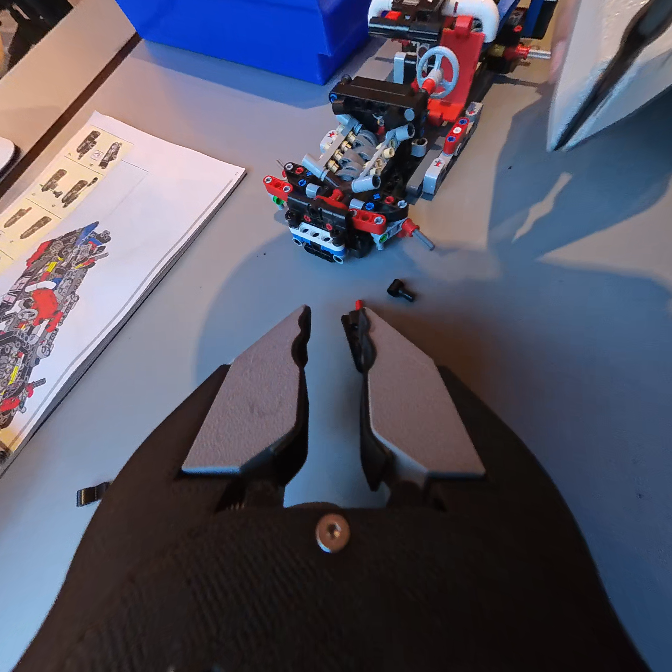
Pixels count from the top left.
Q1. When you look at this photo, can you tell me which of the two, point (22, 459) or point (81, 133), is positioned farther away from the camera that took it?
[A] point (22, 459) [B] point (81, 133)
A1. B

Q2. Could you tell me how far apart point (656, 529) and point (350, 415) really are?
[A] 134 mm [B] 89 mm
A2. A

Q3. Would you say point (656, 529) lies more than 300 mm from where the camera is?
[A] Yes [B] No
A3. B

